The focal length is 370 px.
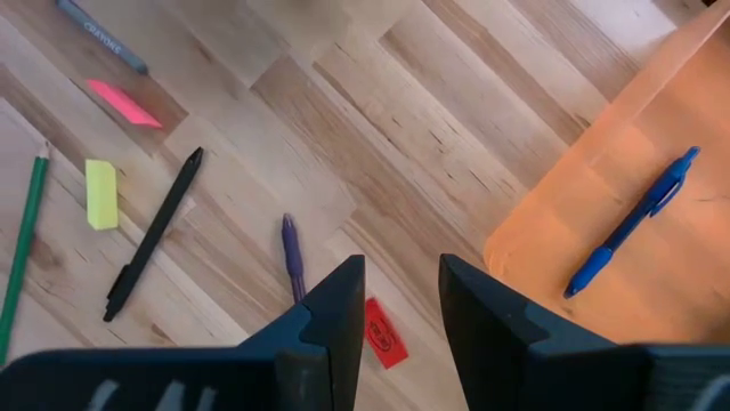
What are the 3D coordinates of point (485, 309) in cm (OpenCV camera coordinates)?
(2.3, 2.1, 7.4)

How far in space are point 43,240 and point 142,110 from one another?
0.403 ft

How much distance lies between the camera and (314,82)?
0.27 metres

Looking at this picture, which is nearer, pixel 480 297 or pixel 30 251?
pixel 480 297

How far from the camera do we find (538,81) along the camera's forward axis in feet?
0.89

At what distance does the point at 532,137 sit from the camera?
10.74 inches

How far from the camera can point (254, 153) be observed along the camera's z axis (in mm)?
273

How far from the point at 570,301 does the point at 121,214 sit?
1.121 ft

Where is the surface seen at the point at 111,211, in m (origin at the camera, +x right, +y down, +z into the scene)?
(-0.190, 0.004, 0.267)

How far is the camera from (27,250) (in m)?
0.27

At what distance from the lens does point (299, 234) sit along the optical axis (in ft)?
0.90

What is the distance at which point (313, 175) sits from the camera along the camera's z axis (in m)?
0.27

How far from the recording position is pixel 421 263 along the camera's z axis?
0.903ft

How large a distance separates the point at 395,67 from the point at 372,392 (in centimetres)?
24.2

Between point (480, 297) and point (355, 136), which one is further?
point (355, 136)

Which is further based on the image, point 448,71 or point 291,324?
point 448,71

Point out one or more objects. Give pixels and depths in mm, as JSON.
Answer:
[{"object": "blue pen", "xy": [630, 223], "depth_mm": 267}]

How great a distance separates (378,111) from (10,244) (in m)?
0.29
